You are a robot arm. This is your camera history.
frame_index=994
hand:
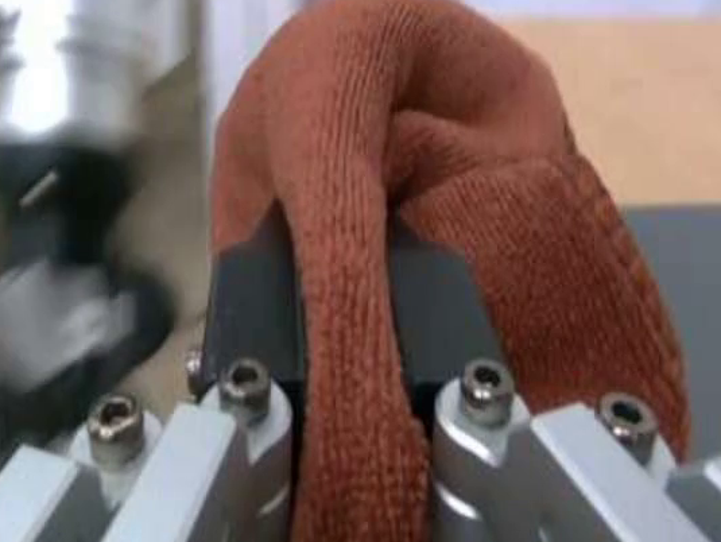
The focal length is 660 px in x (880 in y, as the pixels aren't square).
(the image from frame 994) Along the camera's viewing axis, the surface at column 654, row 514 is 7 centimeters out.
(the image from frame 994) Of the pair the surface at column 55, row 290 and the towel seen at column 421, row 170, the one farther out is the surface at column 55, row 290.
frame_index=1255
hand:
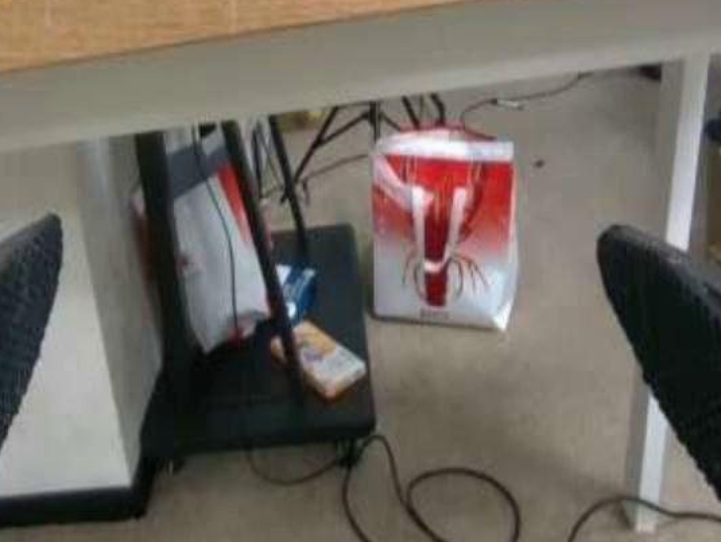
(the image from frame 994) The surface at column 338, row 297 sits 10 centimeters from the camera.
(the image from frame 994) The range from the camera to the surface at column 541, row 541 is 8 centimeters.
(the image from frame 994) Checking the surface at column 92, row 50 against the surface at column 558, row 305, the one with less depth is the surface at column 558, row 305.
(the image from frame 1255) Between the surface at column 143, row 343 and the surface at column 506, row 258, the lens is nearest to the surface at column 143, row 343.
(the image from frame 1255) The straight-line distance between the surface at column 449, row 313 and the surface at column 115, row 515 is 76 centimeters.
